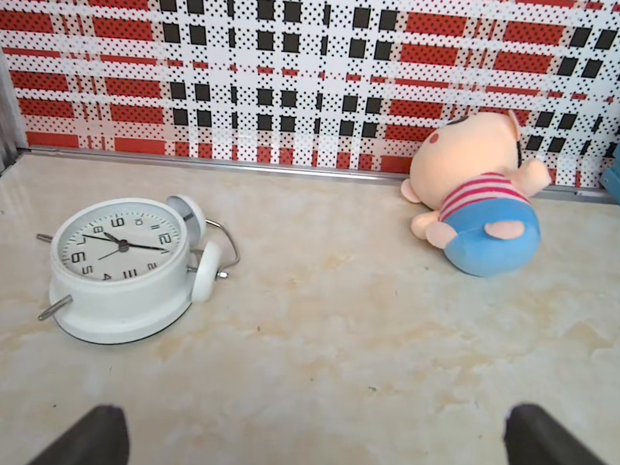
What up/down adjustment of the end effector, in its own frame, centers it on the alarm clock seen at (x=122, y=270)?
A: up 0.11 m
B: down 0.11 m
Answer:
B
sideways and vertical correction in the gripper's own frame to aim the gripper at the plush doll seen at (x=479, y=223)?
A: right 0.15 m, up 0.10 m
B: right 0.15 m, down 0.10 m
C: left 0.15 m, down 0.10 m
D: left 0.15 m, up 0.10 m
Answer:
B
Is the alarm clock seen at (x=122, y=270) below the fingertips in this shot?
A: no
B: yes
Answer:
A
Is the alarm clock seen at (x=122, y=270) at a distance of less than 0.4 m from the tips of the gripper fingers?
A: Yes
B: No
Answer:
A
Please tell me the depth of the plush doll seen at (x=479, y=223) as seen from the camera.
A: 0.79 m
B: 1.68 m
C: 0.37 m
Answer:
C
